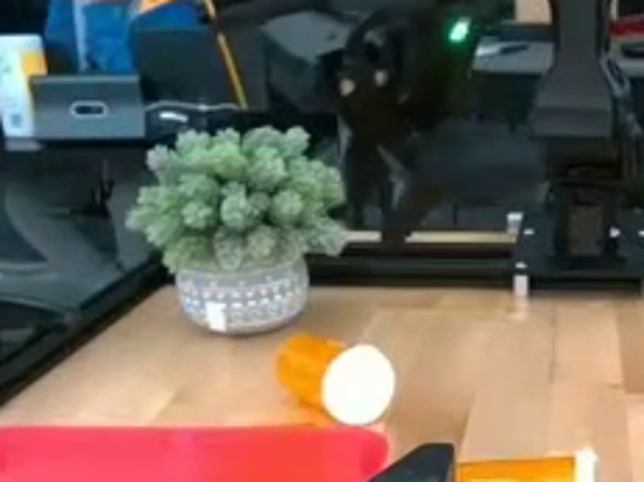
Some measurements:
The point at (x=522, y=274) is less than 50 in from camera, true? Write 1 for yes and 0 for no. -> 1
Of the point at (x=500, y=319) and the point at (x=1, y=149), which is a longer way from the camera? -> The point at (x=1, y=149).
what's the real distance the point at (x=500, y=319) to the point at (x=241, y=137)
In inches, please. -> Around 9.0 in.
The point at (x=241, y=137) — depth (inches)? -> Around 26.7 in.
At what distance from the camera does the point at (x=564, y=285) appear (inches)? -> Around 29.0 in.
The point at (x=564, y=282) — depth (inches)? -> Around 28.9 in.
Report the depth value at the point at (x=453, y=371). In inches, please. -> Around 23.3 in.
